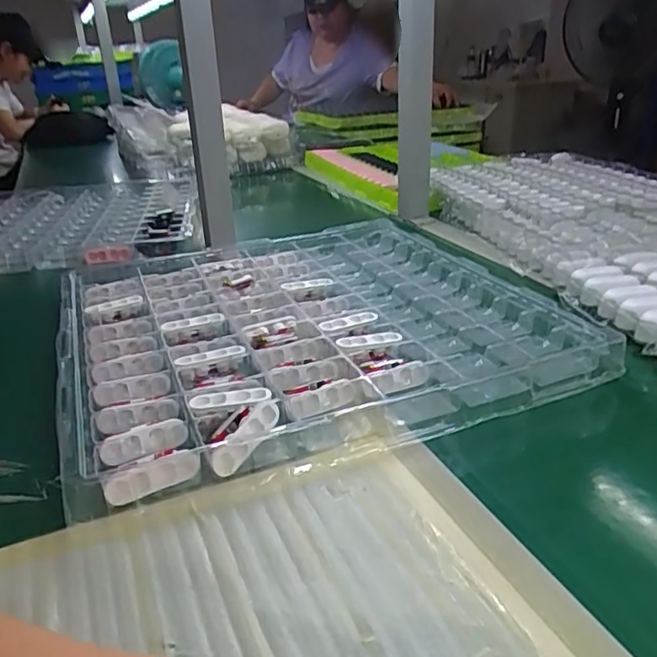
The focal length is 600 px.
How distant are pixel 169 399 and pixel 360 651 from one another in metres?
0.256

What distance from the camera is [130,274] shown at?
2.417 feet

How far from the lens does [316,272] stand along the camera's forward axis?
0.740 meters

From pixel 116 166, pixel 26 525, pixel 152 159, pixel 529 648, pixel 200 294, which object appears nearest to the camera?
pixel 529 648

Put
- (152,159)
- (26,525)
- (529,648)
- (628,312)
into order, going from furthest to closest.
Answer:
(152,159) > (628,312) > (26,525) > (529,648)

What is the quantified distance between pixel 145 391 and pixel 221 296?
0.186 metres

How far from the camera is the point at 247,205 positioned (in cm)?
148.6

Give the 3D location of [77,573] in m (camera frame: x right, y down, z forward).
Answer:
(-0.150, 0.146, 0.358)

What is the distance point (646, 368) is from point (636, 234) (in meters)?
0.251

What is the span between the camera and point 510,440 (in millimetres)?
498

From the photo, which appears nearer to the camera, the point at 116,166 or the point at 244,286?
the point at 244,286

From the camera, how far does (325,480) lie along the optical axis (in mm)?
414

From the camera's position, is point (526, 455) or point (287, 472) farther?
point (526, 455)

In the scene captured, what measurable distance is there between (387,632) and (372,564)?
0.045m

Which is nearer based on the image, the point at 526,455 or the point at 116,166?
the point at 526,455

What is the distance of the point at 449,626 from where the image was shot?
1.005ft

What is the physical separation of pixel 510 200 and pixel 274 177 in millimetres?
760

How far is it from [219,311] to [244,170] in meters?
0.978

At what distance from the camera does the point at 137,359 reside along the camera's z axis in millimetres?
560

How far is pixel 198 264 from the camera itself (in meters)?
0.769

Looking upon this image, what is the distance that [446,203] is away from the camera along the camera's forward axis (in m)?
1.003

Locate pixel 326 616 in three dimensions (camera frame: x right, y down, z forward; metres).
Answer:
(-0.001, 0.151, 0.314)

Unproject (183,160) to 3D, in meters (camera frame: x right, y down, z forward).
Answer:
(-0.341, -0.395, 1.408)
